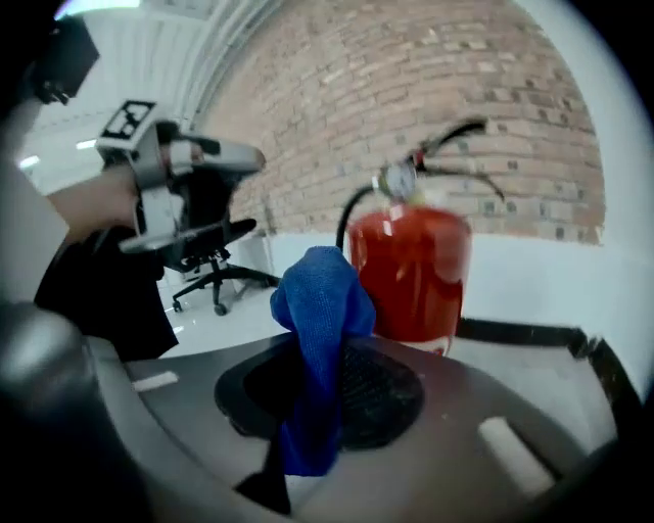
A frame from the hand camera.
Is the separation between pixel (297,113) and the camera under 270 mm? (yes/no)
no
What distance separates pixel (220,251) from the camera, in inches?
36.2 in
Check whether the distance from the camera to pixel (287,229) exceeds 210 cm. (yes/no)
no
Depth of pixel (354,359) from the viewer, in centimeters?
7.8 cm
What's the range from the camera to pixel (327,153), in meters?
0.594 m
